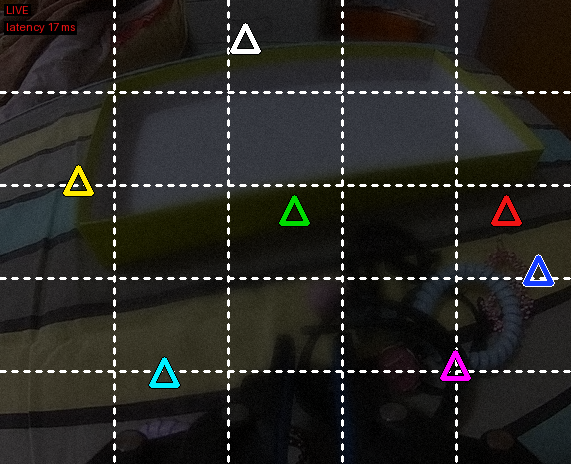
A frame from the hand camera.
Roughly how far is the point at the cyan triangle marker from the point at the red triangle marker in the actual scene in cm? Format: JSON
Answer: {"result_cm": 21.2}
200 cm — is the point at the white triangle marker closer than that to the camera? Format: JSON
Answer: {"result": true}
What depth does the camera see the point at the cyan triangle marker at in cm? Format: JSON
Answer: {"result_cm": 13.3}
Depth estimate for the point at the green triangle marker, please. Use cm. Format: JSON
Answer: {"result_cm": 17.0}
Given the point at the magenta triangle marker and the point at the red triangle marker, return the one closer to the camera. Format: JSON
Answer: {"result": "point at the magenta triangle marker"}
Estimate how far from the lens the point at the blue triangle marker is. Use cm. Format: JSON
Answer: {"result_cm": 16.1}
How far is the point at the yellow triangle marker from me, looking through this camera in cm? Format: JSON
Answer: {"result_cm": 20.5}
